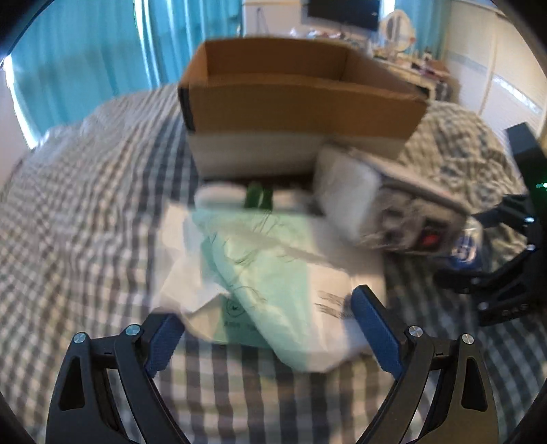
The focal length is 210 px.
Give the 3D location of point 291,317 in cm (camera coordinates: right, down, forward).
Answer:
(0.8, 3.9, 8.5)

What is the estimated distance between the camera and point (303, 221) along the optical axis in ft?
0.398

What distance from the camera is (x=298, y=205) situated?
0.487 feet

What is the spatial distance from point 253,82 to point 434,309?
19.8 cm

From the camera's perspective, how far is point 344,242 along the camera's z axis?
0.394ft

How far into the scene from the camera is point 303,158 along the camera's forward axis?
0.479 ft

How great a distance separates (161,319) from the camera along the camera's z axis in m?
0.077

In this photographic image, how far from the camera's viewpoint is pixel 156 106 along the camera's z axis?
11.31 inches

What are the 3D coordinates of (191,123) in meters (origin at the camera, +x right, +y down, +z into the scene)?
(-0.049, -0.063, 0.108)

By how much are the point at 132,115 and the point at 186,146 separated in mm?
213

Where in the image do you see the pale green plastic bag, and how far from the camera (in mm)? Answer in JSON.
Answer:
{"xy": [270, 273], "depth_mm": 94}

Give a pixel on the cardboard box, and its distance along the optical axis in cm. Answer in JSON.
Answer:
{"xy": [294, 102], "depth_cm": 10.6}

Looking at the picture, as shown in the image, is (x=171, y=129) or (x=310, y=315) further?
(x=171, y=129)

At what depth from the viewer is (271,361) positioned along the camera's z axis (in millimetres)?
101

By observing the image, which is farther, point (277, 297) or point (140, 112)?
point (140, 112)

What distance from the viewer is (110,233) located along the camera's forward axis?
0.151m

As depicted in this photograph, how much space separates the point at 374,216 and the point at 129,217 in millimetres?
194

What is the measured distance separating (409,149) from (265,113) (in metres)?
0.211
